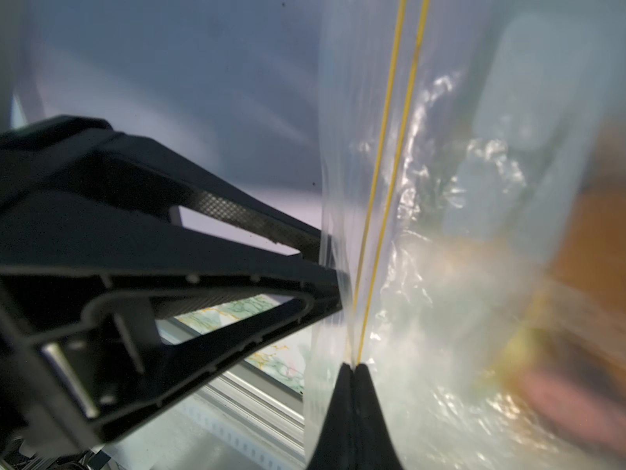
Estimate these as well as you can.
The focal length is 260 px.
**Taking 30 cm as the threshold, is the point at x=246, y=126 beyond it from the camera? (yes/no)**
No

**Which one is deeper in the image, the point at x=191, y=428 or the point at x=202, y=273?**
The point at x=191, y=428

**Which is the more faraway one, the point at x=173, y=456 or the point at x=63, y=372?**
The point at x=173, y=456

**What's the as-the-crow-flies distance from the point at x=246, y=126 to the point at x=63, y=372? Measure in centimeters.**
11.5 cm

**Work out how far the point at x=193, y=118 is from the camera's viewpoint. Measure in centimeters.**
15.9 cm

**Depth to the point at x=300, y=53, please. Measure in centimeters.**
11.8 cm

